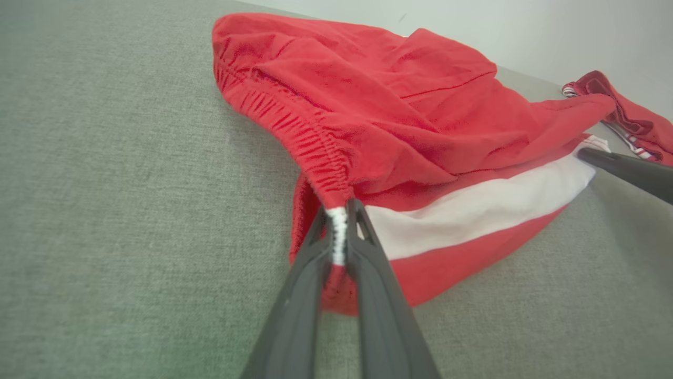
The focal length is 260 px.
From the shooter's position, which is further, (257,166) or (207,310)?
(257,166)

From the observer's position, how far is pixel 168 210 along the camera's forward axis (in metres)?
0.12

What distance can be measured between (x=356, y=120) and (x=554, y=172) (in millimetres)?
183

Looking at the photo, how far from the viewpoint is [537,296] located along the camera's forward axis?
5.72 inches

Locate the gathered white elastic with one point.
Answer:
(339, 232)

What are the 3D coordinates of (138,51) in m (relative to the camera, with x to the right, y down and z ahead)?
(-0.144, -0.107, 0.175)

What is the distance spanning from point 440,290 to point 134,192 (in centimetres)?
16.2

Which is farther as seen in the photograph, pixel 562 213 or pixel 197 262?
pixel 562 213

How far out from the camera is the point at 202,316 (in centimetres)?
10.1

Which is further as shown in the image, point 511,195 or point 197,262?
point 511,195

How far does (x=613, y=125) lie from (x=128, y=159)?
1.785ft

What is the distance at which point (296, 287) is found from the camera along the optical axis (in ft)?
0.22

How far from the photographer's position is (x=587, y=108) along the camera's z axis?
0.729 feet

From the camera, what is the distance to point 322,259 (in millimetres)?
75

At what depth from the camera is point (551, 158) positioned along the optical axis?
0.677ft

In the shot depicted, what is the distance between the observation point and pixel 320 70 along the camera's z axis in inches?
5.45

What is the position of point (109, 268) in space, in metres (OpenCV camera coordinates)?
(-0.095, 0.029, 0.102)

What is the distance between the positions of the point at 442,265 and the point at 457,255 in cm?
1.2
